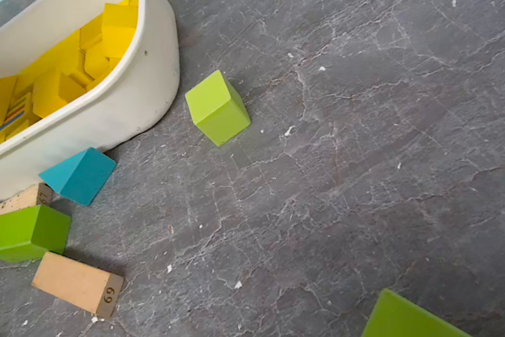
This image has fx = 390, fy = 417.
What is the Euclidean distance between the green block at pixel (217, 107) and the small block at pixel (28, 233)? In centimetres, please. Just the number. 17.0
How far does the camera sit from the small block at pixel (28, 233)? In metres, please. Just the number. 0.289
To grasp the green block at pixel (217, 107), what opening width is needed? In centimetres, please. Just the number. 3.3
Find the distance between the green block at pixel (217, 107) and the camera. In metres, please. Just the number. 0.253
